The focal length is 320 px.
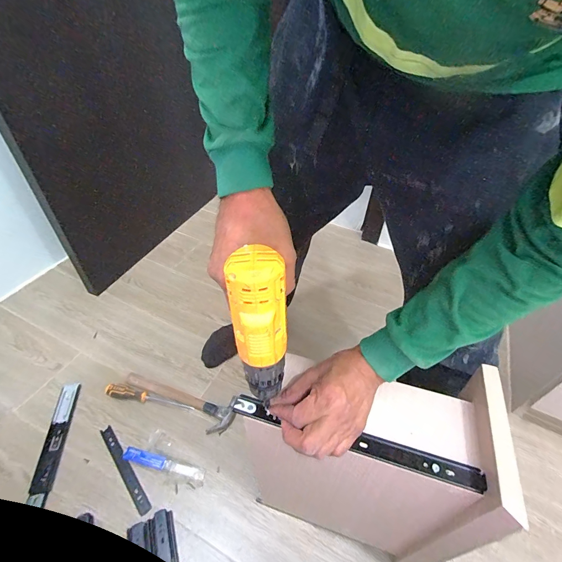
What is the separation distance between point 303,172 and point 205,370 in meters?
0.63

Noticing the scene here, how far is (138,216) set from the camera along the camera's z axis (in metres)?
1.18

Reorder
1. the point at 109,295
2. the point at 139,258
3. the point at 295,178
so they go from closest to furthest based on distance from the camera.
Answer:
the point at 295,178, the point at 109,295, the point at 139,258

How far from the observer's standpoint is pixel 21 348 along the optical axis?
0.93m

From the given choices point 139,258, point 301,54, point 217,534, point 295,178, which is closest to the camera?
point 301,54

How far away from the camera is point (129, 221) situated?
1.16 metres

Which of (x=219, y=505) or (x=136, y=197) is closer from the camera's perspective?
(x=219, y=505)

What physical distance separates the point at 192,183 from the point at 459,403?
1256mm

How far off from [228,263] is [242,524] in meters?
0.65

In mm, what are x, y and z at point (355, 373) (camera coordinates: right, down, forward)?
(91, 112, 384)

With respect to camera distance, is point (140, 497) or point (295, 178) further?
point (140, 497)

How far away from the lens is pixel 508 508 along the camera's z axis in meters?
0.30

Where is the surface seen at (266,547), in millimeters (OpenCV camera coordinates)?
(-29, 529, 631)

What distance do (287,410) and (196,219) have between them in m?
1.12

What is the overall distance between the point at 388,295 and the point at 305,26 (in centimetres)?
87.1

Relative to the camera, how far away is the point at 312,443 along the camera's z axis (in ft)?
1.10

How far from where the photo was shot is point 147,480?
68.6cm

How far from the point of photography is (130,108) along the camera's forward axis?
3.345 feet

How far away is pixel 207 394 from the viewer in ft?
2.78

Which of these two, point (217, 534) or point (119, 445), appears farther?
point (119, 445)

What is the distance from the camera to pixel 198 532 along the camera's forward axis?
2.108ft

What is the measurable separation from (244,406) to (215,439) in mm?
430

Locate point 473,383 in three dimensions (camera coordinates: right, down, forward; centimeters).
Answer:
(25.4, 13.6, 42.0)
